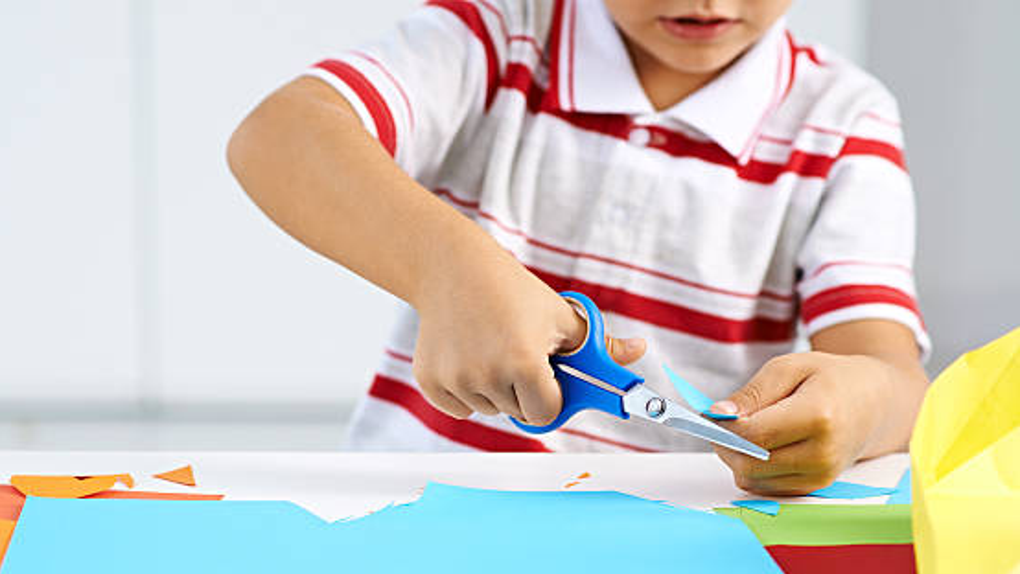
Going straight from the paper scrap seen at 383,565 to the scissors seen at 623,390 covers 0.171 meters.
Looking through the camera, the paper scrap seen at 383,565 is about 0.699 meters away.
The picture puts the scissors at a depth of 0.816 meters.
